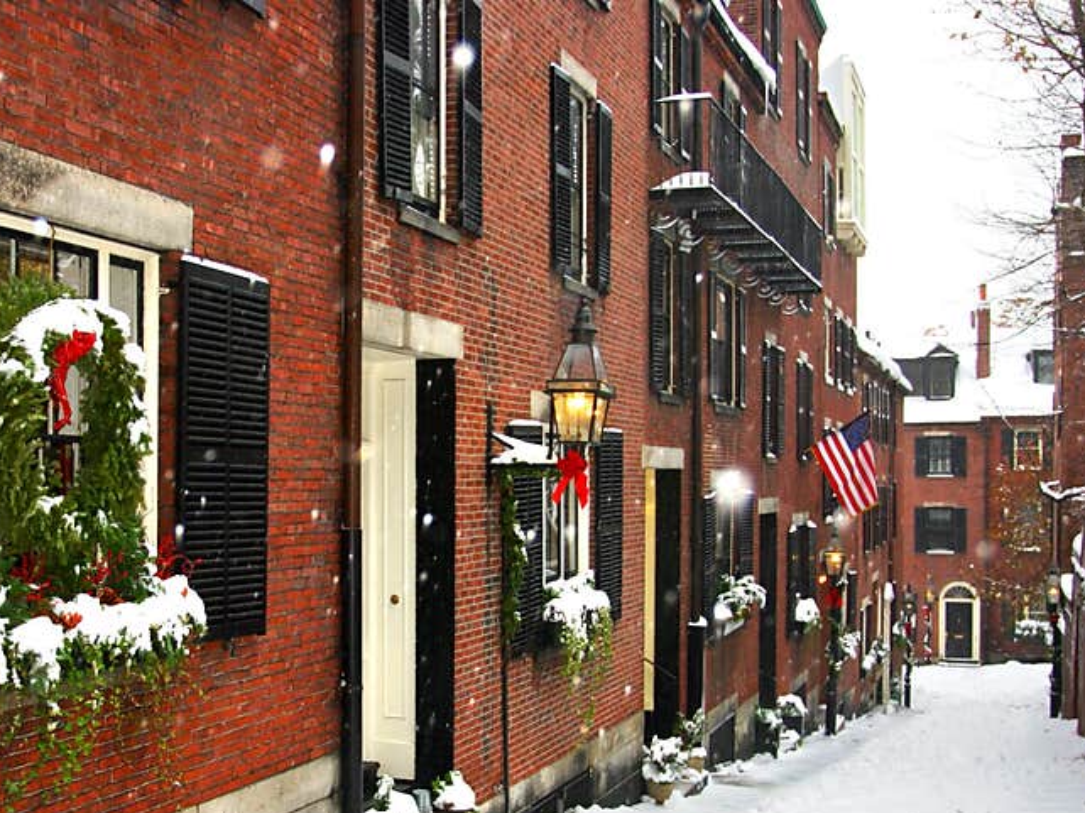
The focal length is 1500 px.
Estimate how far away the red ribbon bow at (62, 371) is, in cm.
558.6
